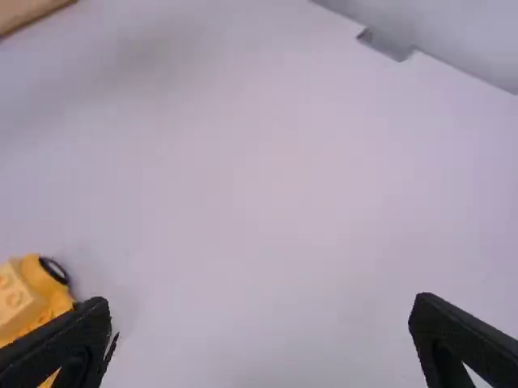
Q: Measure the gap from the fingertips to the yellow car. In centimeters, please.
A: About 19.1 centimeters
